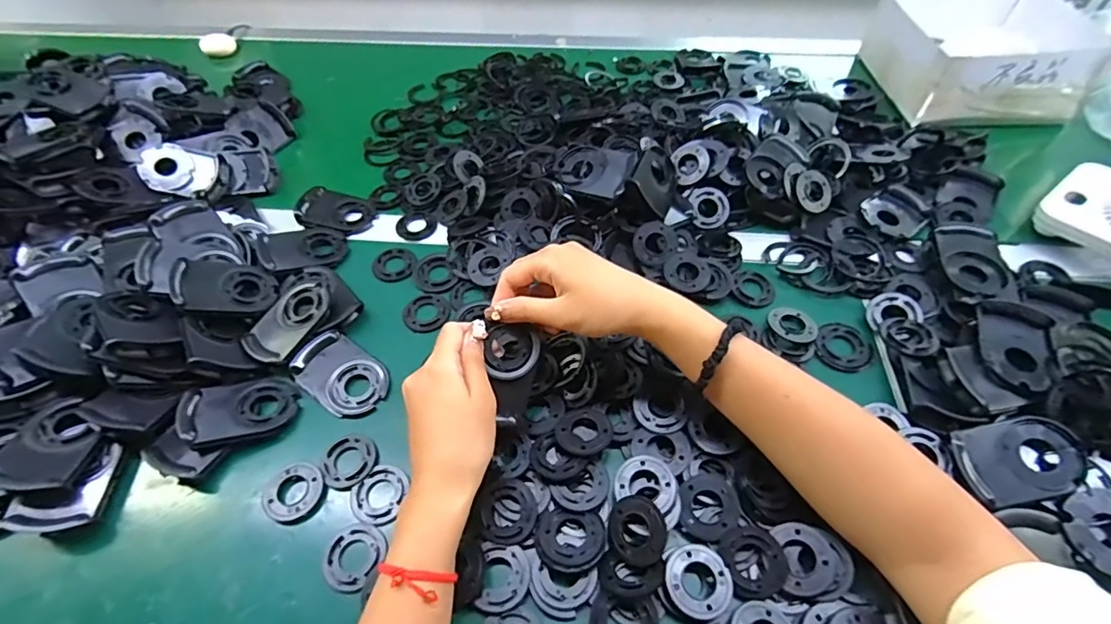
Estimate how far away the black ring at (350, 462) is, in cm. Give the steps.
Edges: (322, 462), (377, 462)
True span ~ 4.4 cm
Span in pixels = 377 - 322 = 55 px
Focal length ~ 510 px
Distance = focal length * true span / span in pixels = 510 * 4.4 / 55 = 40.8 cm
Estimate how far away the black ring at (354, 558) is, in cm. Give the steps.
Edges: (375, 526), (332, 588)
True span ~ 5.4 cm
Span in pixels = sqrt((375 - 332)**2 + (588 - 526)**2) = 75 px
Distance = focal length * true span / span in pixels = 510 * 5.4 / 75 = 36.7 cm
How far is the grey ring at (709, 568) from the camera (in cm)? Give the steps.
Edges: (699, 544), (699, 621)
True span ~ 5.2 cm
Span in pixels = 621 - 544 = 77 px
Distance = focal length * true span / span in pixels = 510 * 5.2 / 77 = 34.4 cm
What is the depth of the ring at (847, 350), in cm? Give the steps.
Edges: (815, 347), (871, 347)
True span ~ 5.1 cm
Span in pixels = 871 - 815 = 56 px
Distance = focal length * true span / span in pixels = 510 * 5.1 / 56 = 46.4 cm
